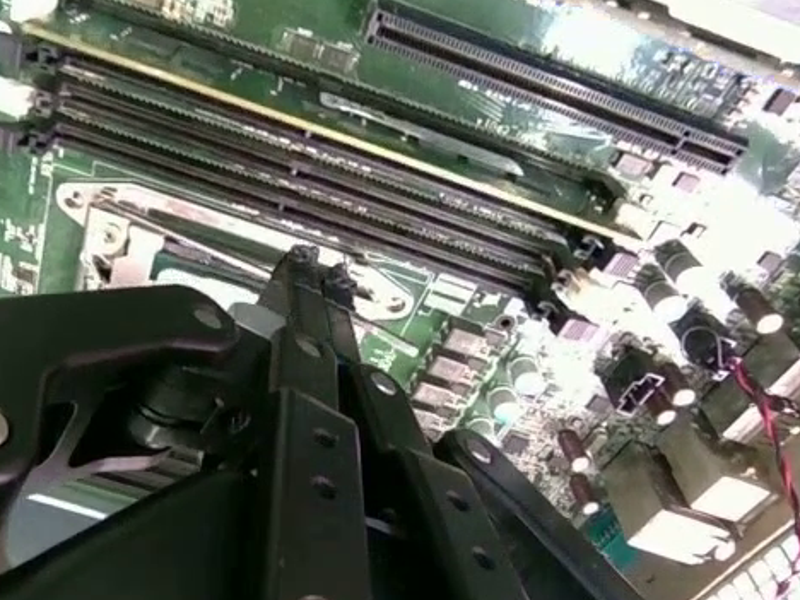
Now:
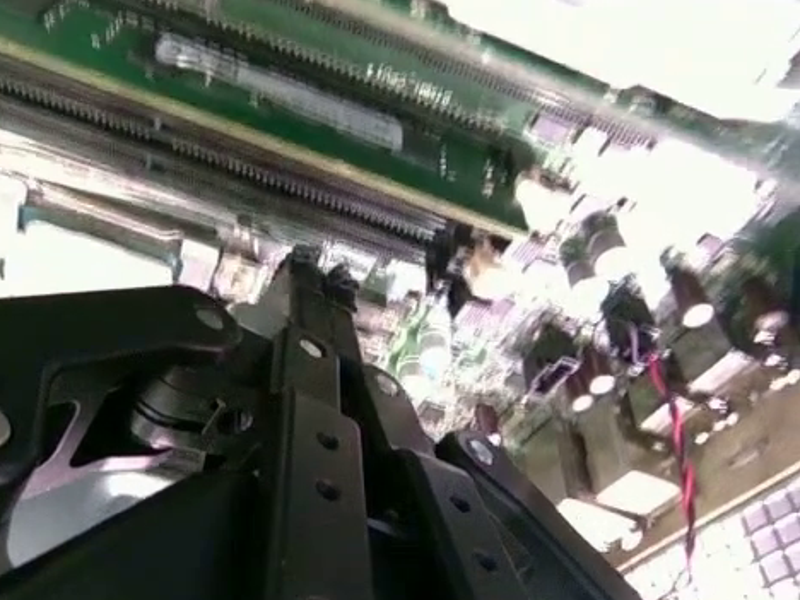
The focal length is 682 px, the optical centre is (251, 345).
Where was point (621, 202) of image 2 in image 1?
[692, 228]
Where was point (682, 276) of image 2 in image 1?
[749, 291]
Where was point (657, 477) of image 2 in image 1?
[746, 482]
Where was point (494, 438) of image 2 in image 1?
[578, 464]
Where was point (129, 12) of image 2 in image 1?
[283, 75]
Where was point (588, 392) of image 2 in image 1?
[672, 406]
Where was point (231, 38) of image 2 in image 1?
[364, 93]
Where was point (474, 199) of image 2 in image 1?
[591, 213]
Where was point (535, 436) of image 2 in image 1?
[615, 461]
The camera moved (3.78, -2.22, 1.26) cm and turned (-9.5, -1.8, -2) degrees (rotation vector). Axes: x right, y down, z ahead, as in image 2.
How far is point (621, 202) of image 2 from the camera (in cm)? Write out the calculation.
Same point in image 1: (692, 228)
Lens distortion: small
Without the rotation = (692, 228) rotated by (9.5, 1.8, 2) degrees = (749, 120)
Disparity in x = 749 - 621 = 128 px
Pixels from centre = 749 - 251 = 498 px
Depth = (focal length × move right - pixels from centre × move ahead) / disparity = (682 × 3.78 - 498 × 1.26) / 128 = (2577.96 - 627.48) / 128 = 1950.48 / 128 = 15.2 cm
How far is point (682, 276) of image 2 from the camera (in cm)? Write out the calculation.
Same point in image 1: (749, 291)
Lens distortion: small
Without the rotation = (749, 291) rotated by (9.5, 1.8, 2) degrees = (800, 191)
Disparity in x = 800 - 682 = 118 px
Pixels from centre = 800 - 251 = 549 px
Depth = (focal length × move right - pixels from centre × move ahead) / disparity = (682 × 3.78 - 549 × 1.26) / 118 = (2577.96 - 691.74) / 118 = 1886.22 / 118 = 16.0 cm
